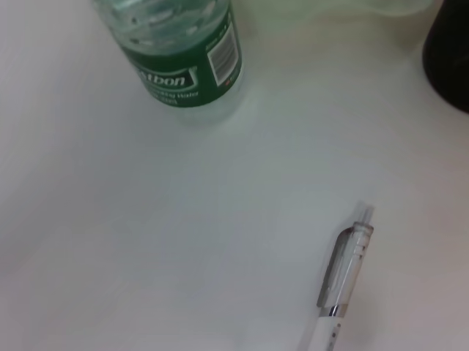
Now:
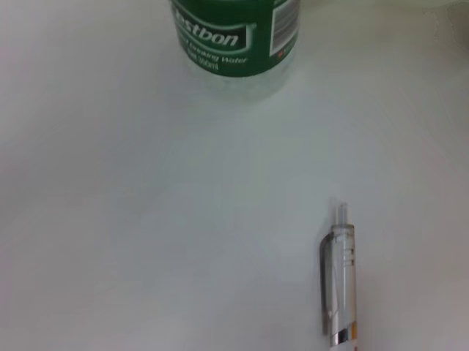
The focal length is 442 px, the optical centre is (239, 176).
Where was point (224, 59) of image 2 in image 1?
[180, 95]
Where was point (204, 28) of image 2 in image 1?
[156, 76]
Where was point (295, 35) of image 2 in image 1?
[238, 63]
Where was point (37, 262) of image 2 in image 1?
[55, 287]
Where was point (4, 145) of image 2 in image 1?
[14, 193]
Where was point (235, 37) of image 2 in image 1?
[182, 78]
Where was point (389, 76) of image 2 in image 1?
[330, 82]
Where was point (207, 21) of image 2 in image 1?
[156, 70]
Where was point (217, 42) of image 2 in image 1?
[169, 84]
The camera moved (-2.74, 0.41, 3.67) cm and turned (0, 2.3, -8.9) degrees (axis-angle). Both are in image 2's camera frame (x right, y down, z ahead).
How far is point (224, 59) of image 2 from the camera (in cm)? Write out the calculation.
In image 1: (180, 95)
Lens distortion: small
Corrected for the turn = (180, 95) rotated by (0, -2.3, 8.9) degrees = (175, 85)
Disparity in x = 175 − 224 = -49 px
Pixels from centre = 175 − 239 = -64 px
Depth = (focal length × move right − pixels from centre × move ahead) ÷ disparity = (442 × (-2.74) − (-64) × 3.67) ÷ (-49) = (-1211.08 − (-234.88)) ÷ (-49) = -976.2 ÷ (-49) = 19.9 cm
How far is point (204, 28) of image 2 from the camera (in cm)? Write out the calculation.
In image 1: (156, 76)
Lens distortion: small
Corrected for the turn = (156, 76) rotated by (0, -2.3, 8.9) degrees = (154, 62)
Disparity in x = 154 − 204 = -50 px
Pixels from centre = 154 − 239 = -85 px
Depth = (focal length × move right − pixels from centre × move ahead) ÷ disparity = (442 × (-2.74) − (-85) × 3.67) ÷ (-50) = (-1211.08 − (-311.95)) ÷ (-50) = -899.13 ÷ (-50) = 18.0 cm
